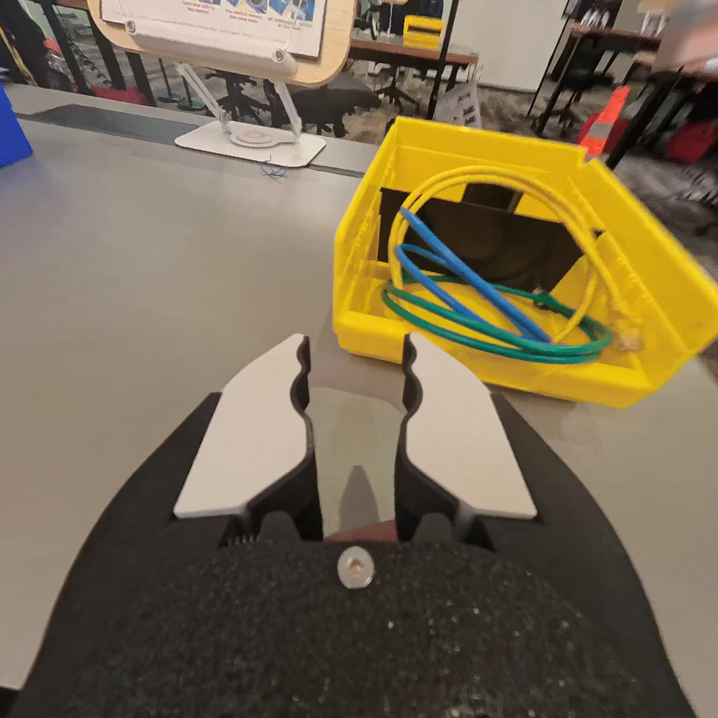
Query: Which one's nearer, the orange cone at <602, 120> or the yellow bin at <656, 264>?
Result: yellow bin
Query: Estimate the distance between the camera and the surface at <278, 416>. Answer in centimeters.
Result: 8.3
Query: How do the tilted board at <224, 43> and the surface at <576, 37> compare, which is closer to the camera?
Result: tilted board at <224, 43>
Query: How much extra distance from the camera does the surface at <55, 92> have compared with the surface at <25, 434>? Answer in centimeters.
Result: 42.6
Query: Is the surface at <695, 469> nearer the camera than the surface at <199, 425> is? Return a boolean.
Result: false
Query: How far from the camera would you say the surface at <321, 494> is? Answer in centimeters.
Result: 17.6
